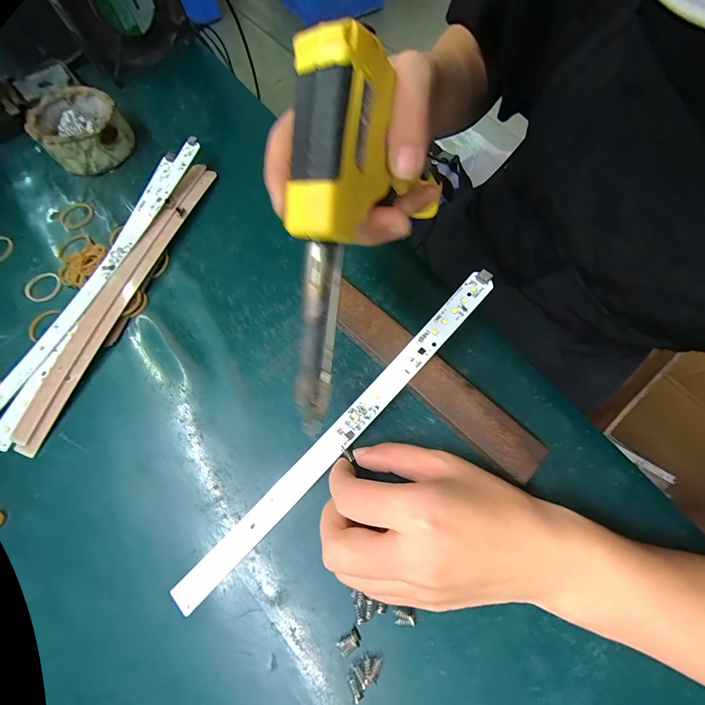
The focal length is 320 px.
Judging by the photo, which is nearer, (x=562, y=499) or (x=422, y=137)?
(x=422, y=137)

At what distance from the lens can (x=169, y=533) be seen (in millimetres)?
210

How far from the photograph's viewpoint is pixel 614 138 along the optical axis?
187 millimetres

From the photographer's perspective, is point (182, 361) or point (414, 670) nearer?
point (414, 670)

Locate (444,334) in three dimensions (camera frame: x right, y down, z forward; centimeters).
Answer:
(6.3, -1.3, 22.3)

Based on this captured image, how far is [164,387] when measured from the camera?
248mm

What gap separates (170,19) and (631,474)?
67.3 cm

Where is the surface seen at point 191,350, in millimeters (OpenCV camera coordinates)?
(-128, -2, 257)

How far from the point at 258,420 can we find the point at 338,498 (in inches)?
3.56

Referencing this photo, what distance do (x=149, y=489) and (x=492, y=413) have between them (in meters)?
0.24

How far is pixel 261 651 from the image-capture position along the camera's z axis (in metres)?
0.19

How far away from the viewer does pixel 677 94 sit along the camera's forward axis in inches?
6.24

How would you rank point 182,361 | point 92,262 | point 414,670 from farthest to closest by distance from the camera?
point 92,262 > point 182,361 > point 414,670

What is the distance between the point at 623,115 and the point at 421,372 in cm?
18.3

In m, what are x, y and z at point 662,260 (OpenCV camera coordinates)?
(0.182, -0.054, 0.191)

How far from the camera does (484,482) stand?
0.563 feet

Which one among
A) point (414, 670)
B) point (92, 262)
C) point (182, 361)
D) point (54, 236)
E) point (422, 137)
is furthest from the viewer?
point (54, 236)

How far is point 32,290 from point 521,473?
0.42 meters

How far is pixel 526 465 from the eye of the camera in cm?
19.8

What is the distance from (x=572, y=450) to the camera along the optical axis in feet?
0.70

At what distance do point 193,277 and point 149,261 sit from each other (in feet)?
0.14

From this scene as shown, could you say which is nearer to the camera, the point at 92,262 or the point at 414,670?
the point at 414,670

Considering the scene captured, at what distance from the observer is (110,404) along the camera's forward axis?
247 millimetres
